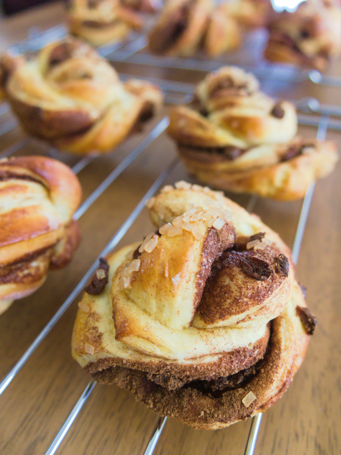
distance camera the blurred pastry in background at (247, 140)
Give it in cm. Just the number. 27.5
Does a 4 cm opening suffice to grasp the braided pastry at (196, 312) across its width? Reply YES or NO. NO
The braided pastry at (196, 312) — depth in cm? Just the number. 18.3
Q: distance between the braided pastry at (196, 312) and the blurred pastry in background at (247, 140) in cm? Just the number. 12.2
